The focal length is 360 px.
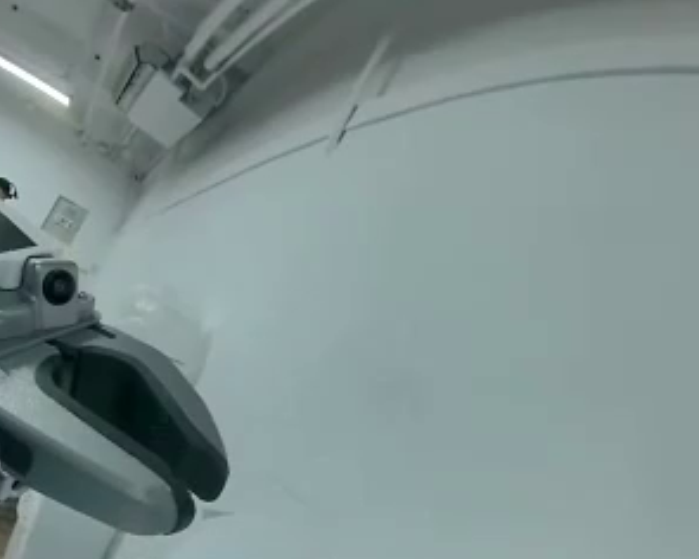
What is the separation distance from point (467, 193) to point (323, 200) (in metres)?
0.511

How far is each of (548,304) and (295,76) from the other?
252.0 centimetres

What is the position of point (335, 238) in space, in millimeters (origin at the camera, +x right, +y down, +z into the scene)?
(-38, -116, 1054)

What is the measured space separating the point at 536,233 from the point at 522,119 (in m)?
0.376

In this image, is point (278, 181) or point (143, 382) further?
point (278, 181)

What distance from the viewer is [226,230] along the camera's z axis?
5.461 feet

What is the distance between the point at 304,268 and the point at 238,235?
23.81 inches

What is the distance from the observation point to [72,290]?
149 millimetres

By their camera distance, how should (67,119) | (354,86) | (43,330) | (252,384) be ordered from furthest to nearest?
(67,119) > (354,86) > (252,384) > (43,330)

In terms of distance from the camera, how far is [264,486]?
64.9cm

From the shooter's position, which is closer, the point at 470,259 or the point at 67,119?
the point at 470,259

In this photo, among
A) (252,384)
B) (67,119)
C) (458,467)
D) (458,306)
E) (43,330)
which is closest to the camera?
(43,330)

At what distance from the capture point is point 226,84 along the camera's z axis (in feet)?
9.898

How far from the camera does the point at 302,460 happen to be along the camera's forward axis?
0.645 meters

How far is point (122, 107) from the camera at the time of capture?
321.8 cm

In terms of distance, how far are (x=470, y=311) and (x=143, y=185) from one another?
5787 millimetres

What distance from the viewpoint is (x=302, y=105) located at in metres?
2.010

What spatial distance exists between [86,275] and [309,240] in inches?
201.94

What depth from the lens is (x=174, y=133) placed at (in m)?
3.295

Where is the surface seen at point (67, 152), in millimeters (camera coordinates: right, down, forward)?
(-3920, -2184, 4428)

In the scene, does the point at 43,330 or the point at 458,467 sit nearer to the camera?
the point at 43,330

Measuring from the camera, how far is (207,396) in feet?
3.222

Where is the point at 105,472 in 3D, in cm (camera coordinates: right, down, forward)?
(-7.9, 6.0, 8.7)
